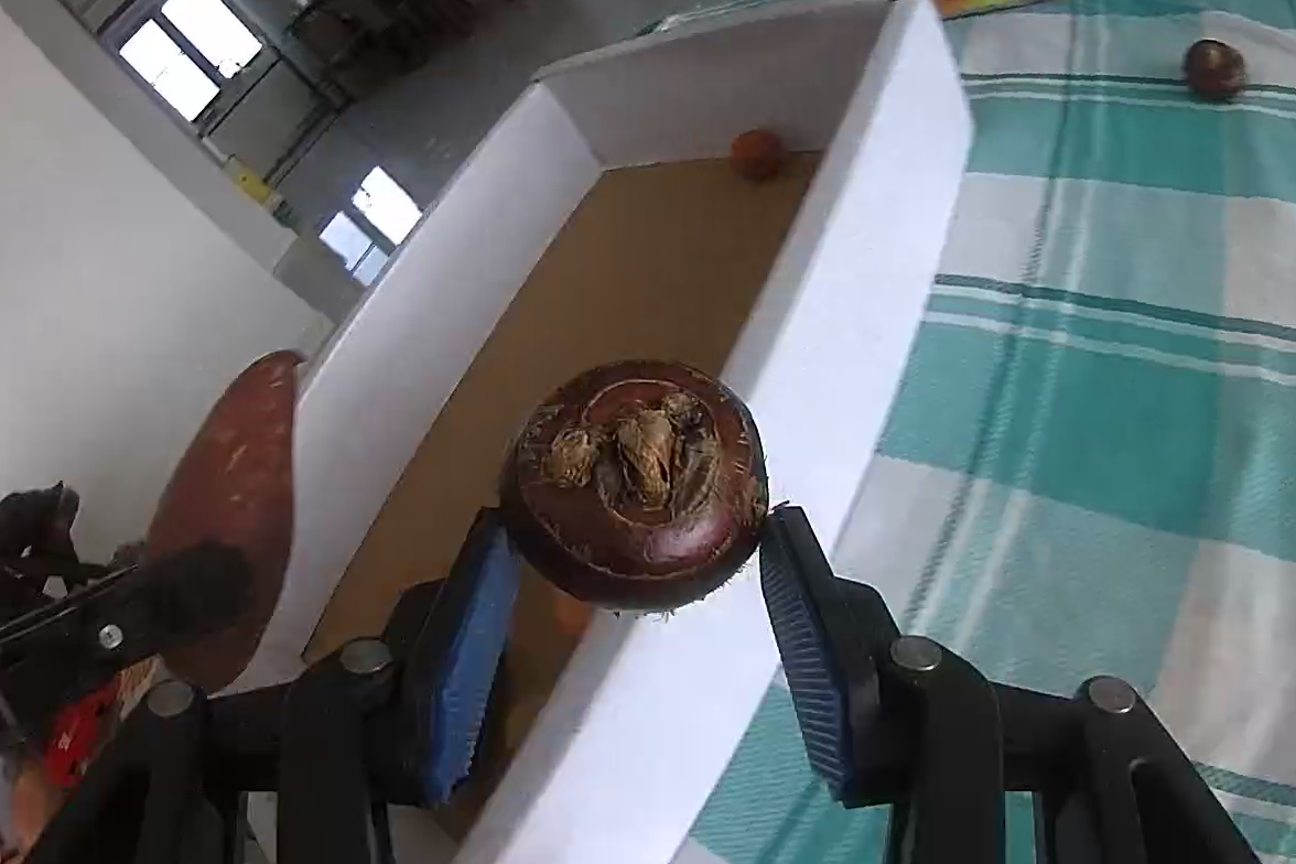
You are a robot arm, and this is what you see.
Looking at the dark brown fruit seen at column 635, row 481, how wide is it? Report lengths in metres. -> Close to 0.045 m.
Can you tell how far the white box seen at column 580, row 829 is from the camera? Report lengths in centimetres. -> Somewhere near 17.1 cm.
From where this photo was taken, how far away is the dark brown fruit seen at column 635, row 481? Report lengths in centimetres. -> About 10.6 cm from the camera.
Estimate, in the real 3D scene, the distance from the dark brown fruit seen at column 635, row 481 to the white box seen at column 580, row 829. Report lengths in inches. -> That's roughly 5.7 in.
